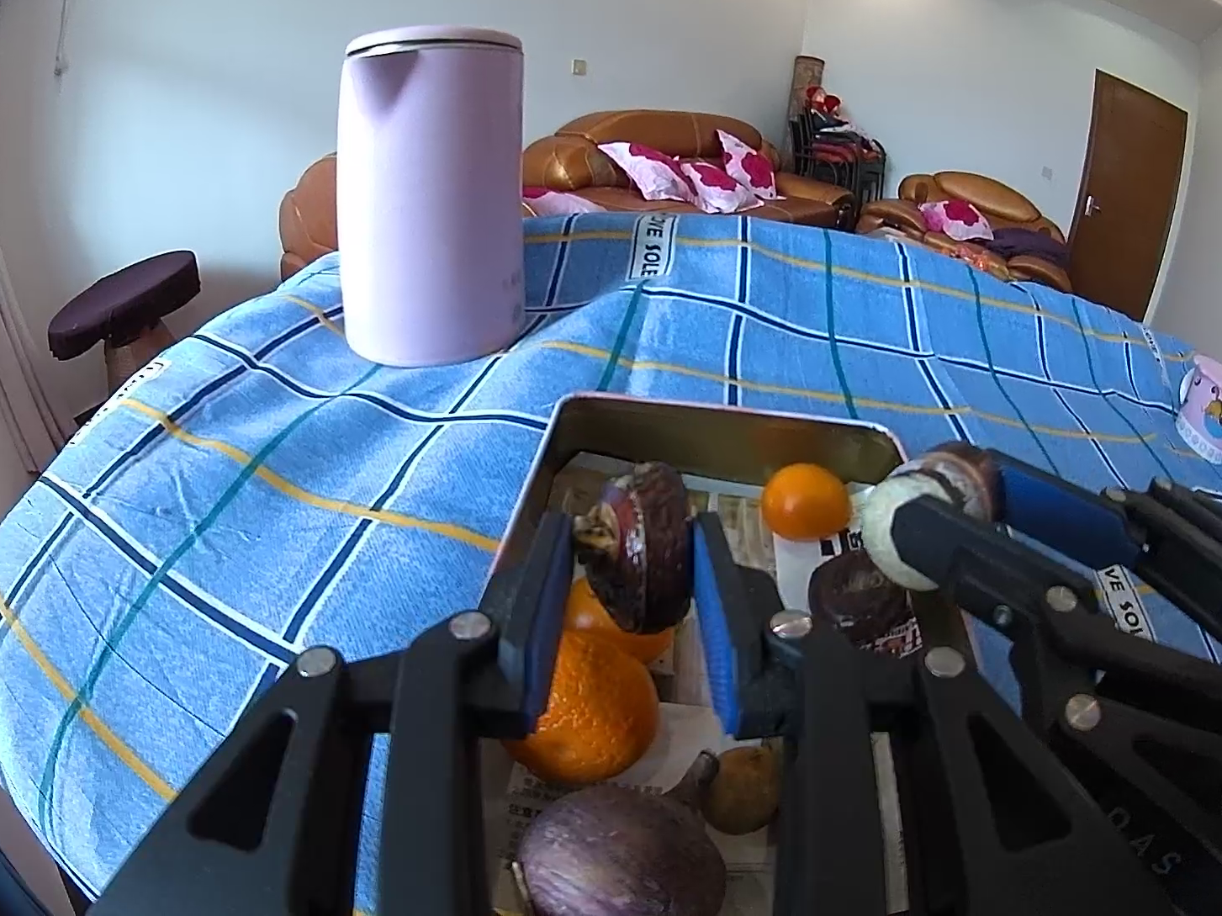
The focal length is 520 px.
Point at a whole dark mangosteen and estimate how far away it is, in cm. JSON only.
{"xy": [641, 551], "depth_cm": 10.8}
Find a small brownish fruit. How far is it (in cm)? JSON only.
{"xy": [741, 791], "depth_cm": 10.5}
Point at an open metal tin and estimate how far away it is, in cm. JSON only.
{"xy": [711, 425], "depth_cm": 22.1}
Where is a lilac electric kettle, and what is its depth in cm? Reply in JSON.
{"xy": [431, 198], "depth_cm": 26.7}
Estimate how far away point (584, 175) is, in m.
2.188
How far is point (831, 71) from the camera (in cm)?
352.1
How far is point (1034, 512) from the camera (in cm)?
10.3
